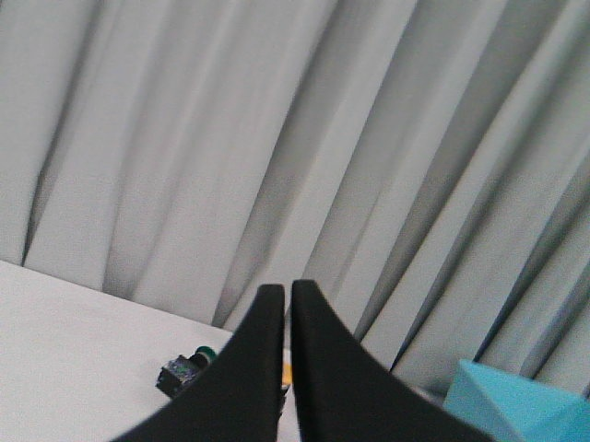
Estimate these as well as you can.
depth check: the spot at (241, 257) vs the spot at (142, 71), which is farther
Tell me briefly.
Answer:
The spot at (241, 257).
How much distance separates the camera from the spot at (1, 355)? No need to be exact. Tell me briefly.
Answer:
The depth is 47 cm.
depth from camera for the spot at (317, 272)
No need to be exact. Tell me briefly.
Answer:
About 70 cm from the camera.
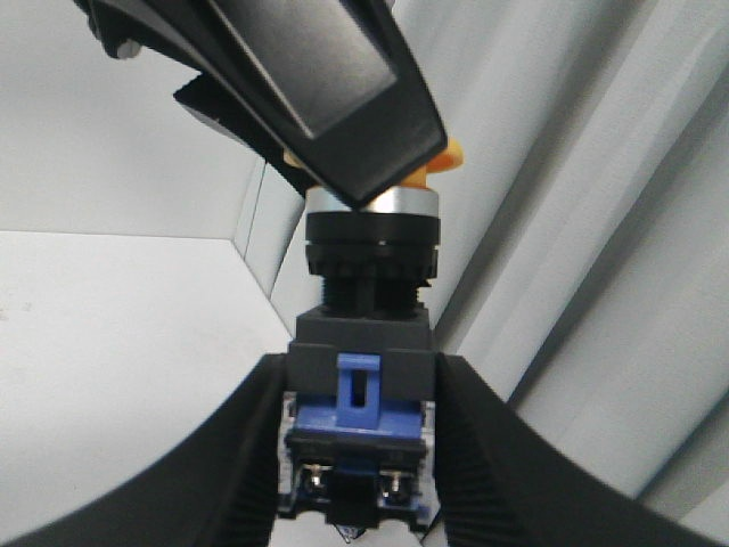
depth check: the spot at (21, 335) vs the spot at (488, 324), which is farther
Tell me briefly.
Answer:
The spot at (21, 335).
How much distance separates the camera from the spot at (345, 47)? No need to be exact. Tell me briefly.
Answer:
The depth is 9 cm.
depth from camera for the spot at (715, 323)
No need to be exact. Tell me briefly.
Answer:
About 36 cm from the camera.
